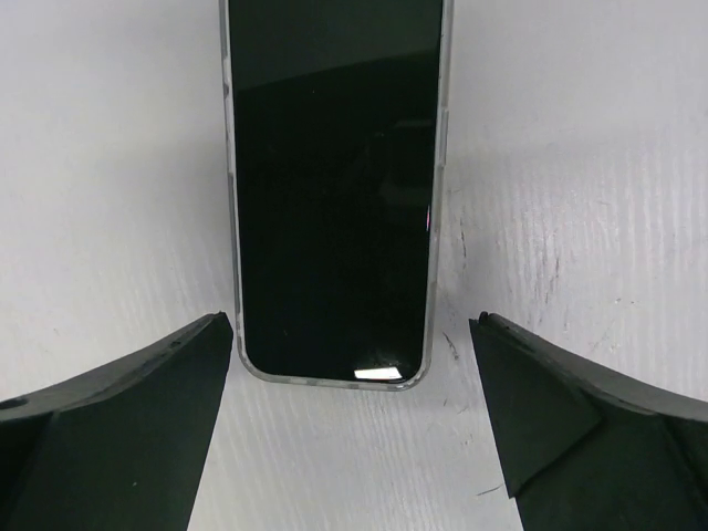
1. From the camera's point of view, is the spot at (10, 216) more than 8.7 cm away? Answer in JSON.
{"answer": true}
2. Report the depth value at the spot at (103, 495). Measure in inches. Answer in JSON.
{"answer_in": 2.9}
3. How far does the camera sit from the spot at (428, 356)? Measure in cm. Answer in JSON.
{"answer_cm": 16.1}
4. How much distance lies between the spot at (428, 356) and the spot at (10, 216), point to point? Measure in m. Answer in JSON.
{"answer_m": 0.180}
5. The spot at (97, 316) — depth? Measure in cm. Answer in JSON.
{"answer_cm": 18.3}
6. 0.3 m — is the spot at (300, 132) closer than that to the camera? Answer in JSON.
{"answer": true}
